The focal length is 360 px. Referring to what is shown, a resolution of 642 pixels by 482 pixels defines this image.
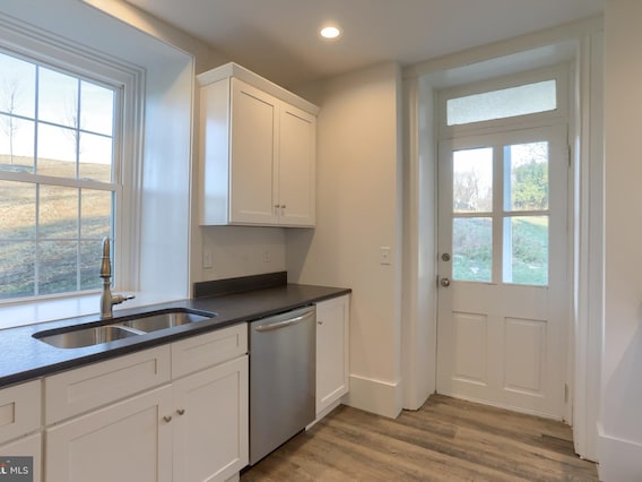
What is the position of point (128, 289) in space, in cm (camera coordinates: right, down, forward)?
(-130, 32, 239)

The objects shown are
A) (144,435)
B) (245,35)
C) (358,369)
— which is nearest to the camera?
(144,435)

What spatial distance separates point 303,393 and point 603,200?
2.00m

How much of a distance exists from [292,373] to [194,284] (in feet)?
2.70

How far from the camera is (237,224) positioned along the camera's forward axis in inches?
86.9

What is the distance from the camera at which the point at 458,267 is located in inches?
112

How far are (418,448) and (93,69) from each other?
3.03m

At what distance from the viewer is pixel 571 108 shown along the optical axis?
241 centimetres

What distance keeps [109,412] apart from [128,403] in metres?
0.07

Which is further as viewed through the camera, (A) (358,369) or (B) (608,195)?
(A) (358,369)

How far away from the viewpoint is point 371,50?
2.41m

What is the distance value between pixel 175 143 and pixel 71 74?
2.24 feet

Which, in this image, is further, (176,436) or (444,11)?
(444,11)

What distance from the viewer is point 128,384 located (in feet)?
4.32

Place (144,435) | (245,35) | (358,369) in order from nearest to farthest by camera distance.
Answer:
(144,435)
(245,35)
(358,369)

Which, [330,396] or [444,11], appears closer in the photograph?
[444,11]

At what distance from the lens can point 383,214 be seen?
2580mm

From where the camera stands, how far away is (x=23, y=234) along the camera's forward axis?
6.25 feet

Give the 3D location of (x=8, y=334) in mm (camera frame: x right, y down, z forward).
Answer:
(-1258, 375, 1417)

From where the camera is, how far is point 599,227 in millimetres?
2001

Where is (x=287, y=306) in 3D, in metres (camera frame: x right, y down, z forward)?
(-0.20, 0.38, 2.08)

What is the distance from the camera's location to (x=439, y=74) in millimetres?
2589

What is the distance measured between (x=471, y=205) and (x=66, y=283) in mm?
2830
